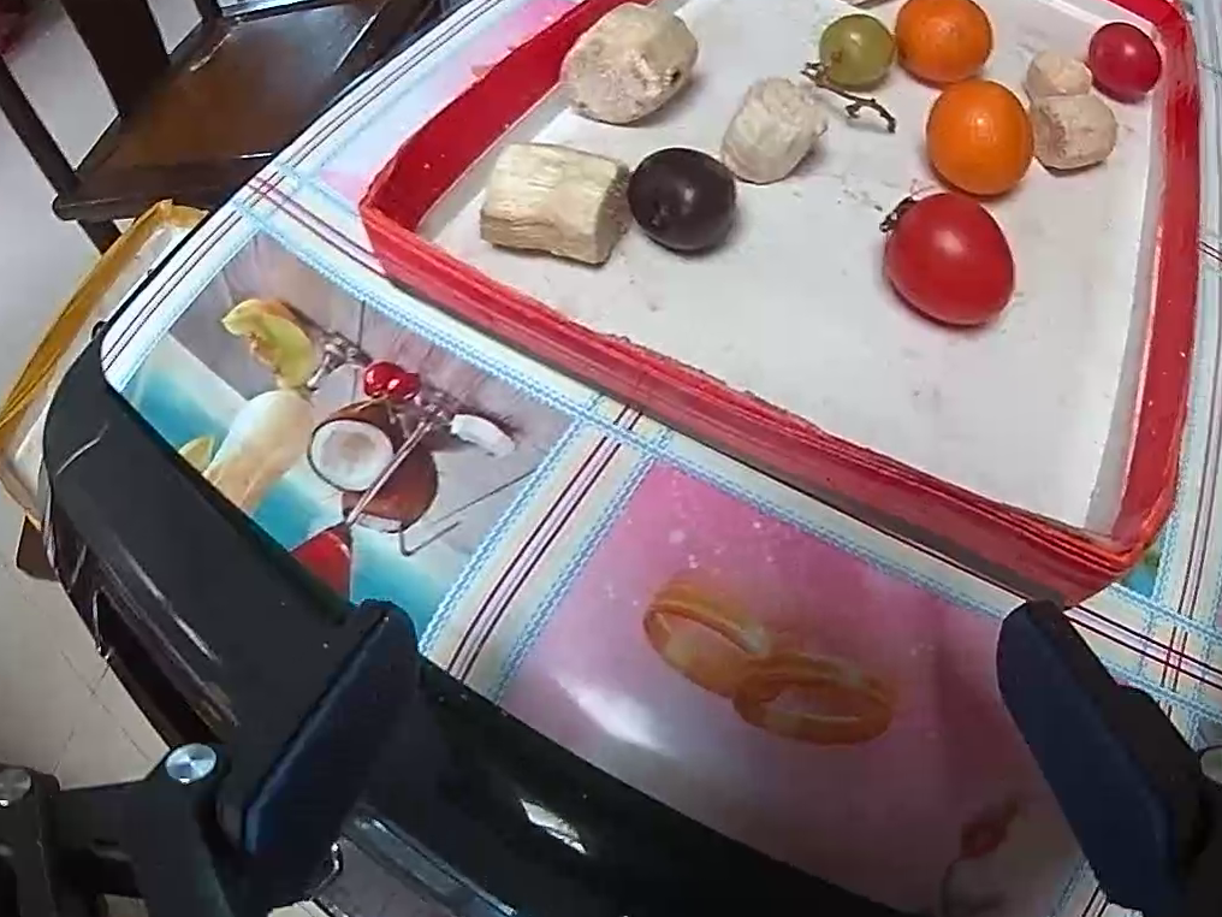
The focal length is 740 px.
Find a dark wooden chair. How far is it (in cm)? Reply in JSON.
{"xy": [116, 51], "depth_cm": 60.5}
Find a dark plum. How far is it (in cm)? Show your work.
Location: (681, 197)
Endpoints: (627, 201), (736, 201)
Apparent span = 736 − 627 = 109 px
Real span ≈ 2.8 cm
Distance = focal length × real span ÷ apparent span = 740 × 2.8 ÷ 109 = 19.0 cm
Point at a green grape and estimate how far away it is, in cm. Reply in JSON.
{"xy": [855, 51], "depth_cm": 22.2}
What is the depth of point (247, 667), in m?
0.130
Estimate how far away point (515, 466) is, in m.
0.165
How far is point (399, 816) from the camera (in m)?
0.121
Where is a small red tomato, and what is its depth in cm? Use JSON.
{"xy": [1122, 59], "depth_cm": 23.0}
